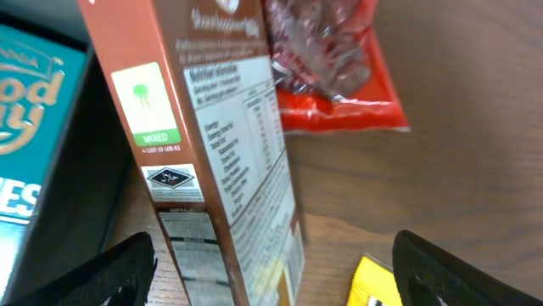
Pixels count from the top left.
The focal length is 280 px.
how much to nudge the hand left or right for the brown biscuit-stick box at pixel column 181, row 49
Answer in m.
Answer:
left 0.021
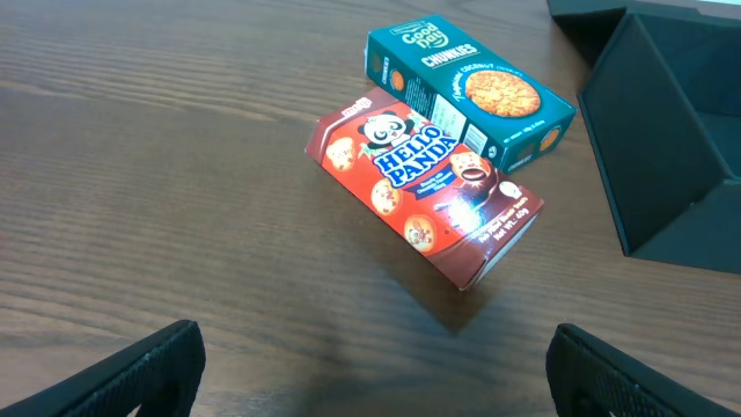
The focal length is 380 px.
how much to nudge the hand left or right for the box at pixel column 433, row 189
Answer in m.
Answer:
right 0.035
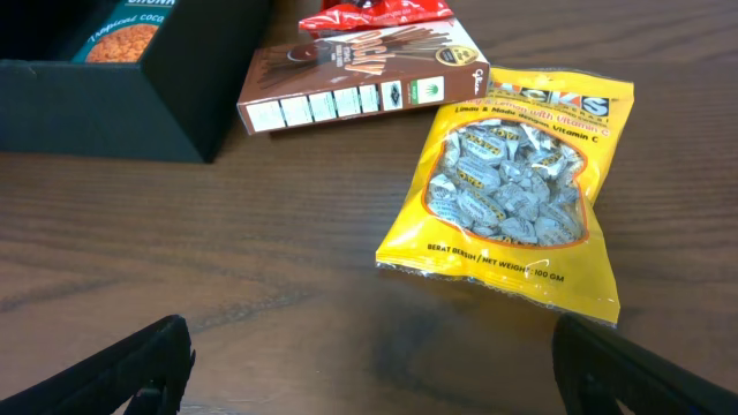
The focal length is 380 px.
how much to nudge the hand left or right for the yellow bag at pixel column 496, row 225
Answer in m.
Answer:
right 0.062
